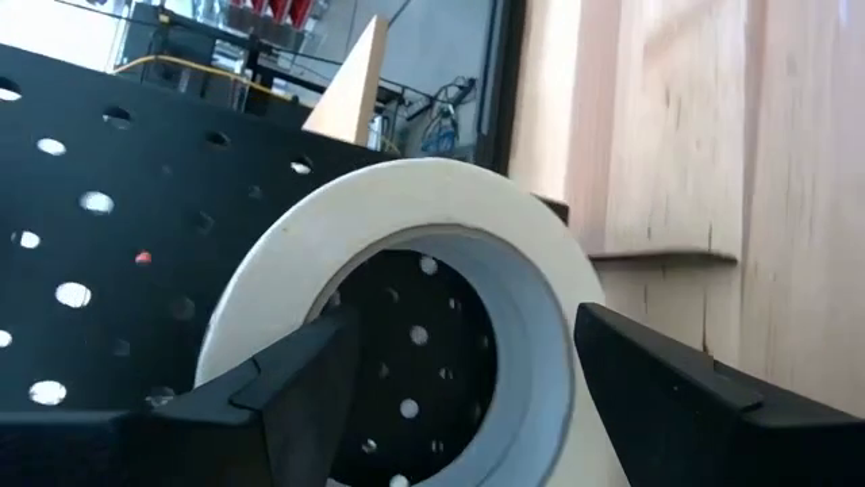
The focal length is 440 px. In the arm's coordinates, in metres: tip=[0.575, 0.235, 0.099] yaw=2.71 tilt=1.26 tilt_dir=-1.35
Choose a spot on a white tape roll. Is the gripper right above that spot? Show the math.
White tape roll: pixel (434, 207)
Where the gripper would land: (567, 341)
Offset right in the image: about 0.008 m, ignoring height (the point only appears left of the landing spot because of the viewpoint)
Offset up in the image: about 0.026 m
Image right, in the arm's axes = (cos(yaw), sin(yaw)) = (cos(2.71), sin(2.71)) = (-0.908, 0.418)
Image up, in the arm's axes = (-sin(yaw), cos(yaw)) = (-0.418, -0.908)
Move = offset right * image right + offset up * image up = 0.008 * (-0.908, 0.418) + 0.026 * (-0.418, -0.908) = (-0.018, -0.020) m
New position = tip + move = (0.575, 0.235) + (-0.018, -0.020) = (0.557, 0.215) m
Distance to move = sqrt((-0.018)^2 + (-0.020)^2) = 0.027 m
Lined up (within 0.02 m)? 0.027 >= 0.02, so no
